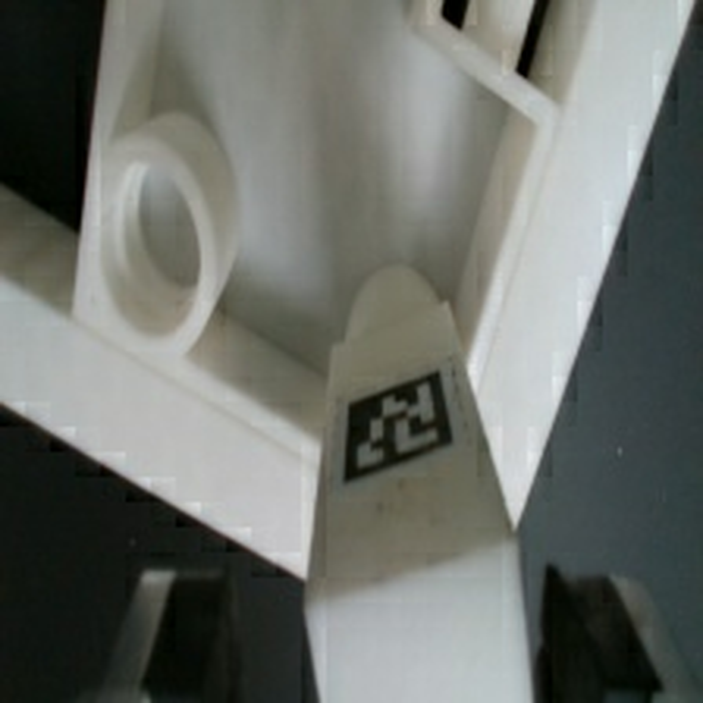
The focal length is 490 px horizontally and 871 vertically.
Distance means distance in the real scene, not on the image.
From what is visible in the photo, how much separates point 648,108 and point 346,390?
0.08m

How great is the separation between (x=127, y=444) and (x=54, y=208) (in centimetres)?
5.0

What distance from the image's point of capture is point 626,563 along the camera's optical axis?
0.17m

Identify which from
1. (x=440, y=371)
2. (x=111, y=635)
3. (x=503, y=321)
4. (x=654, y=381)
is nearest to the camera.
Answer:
(x=440, y=371)

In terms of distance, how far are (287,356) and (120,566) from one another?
7.8cm

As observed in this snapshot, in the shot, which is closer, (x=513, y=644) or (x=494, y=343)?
(x=513, y=644)

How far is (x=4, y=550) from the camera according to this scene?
0.18 metres

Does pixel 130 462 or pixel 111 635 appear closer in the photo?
pixel 130 462

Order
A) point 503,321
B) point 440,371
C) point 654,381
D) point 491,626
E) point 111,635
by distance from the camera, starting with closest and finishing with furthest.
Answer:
point 491,626
point 440,371
point 503,321
point 654,381
point 111,635

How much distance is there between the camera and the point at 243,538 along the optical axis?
143 millimetres

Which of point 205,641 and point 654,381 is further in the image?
point 654,381

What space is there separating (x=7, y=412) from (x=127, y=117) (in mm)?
81

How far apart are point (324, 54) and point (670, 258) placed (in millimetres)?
111

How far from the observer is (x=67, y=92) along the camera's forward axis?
14.4 cm

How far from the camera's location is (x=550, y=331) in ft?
0.42

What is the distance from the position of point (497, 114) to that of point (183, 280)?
0.10m

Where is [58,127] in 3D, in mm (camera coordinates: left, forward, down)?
(88, 147, -36)

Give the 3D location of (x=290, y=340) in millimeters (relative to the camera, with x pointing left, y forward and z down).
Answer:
(21, 158, -1)

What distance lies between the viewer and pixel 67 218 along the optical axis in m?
0.15

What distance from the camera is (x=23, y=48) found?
0.466 feet

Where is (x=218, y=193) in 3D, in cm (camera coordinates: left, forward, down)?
(3.7, 13.4, -2.3)

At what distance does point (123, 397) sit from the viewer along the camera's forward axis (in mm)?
135

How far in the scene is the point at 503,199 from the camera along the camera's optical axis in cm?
12.9
